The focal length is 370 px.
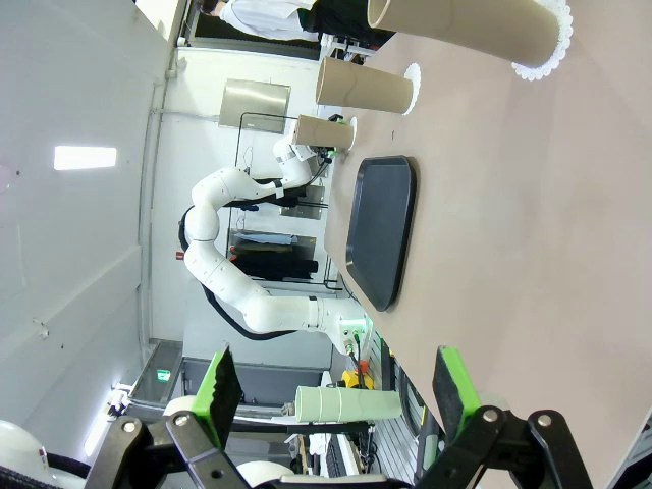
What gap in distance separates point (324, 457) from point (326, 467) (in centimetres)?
3.7

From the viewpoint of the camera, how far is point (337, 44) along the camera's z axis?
2.926 meters

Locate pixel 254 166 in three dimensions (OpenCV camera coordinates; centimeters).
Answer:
(-95.4, -107.5, 441.5)

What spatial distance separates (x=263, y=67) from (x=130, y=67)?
179.2 cm

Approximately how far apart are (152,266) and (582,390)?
16.069ft

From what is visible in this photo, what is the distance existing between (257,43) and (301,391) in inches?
189.62

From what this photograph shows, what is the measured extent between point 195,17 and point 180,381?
194.12 inches

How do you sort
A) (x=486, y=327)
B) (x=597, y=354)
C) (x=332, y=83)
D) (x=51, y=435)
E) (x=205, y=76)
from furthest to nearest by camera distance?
(x=205, y=76), (x=51, y=435), (x=332, y=83), (x=486, y=327), (x=597, y=354)

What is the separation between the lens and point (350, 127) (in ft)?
3.293

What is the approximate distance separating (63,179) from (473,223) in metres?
2.924

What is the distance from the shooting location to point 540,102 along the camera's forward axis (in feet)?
0.903

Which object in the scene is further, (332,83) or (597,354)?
(332,83)

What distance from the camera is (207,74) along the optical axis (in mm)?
4257

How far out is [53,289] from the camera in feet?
7.288

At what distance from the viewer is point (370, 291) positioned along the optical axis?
27.39 inches

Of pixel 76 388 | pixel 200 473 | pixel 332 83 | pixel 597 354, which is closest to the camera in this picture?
pixel 200 473

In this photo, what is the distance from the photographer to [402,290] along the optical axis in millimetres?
560

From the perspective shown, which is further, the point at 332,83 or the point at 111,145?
the point at 111,145

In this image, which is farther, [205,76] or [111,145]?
[205,76]

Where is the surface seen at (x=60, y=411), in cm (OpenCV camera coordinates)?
(-216.0, 125.5, 219.1)

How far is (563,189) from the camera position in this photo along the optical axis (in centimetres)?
25.1

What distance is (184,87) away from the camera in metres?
4.236

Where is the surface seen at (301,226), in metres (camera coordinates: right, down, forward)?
(-0.386, -0.342, 4.670)
